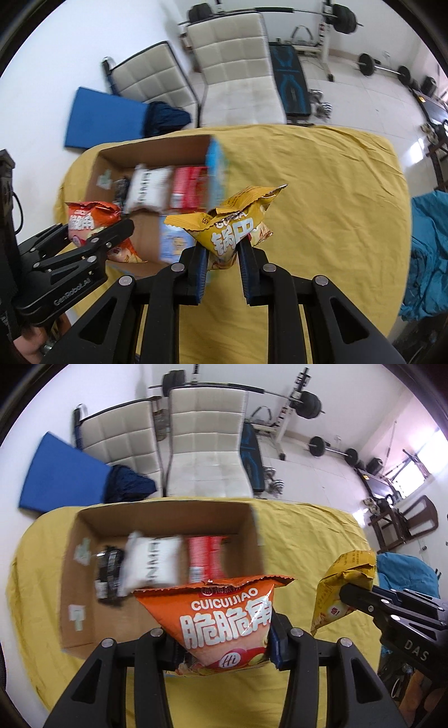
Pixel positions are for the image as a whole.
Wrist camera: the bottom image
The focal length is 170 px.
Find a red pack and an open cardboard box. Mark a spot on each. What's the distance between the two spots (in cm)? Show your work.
Red pack: at (207, 557), depth ≈ 31.2 cm
Open cardboard box: at (84, 577), depth ≈ 25.4 cm
Offset in the image plane ≈ 25.6 cm
Depth offset = 31.2 − 25.4 = 5.8 cm
Distance = √(offset in the image plane² + depth offset²) = √(25.6² + 5.8²) = 26.2 cm
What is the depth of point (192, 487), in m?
0.779
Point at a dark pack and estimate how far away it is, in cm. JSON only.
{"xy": [108, 571], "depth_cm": 27.3}
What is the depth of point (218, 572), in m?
0.309
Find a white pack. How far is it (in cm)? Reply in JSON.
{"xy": [151, 560], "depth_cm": 27.5}
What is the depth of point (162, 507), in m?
0.277
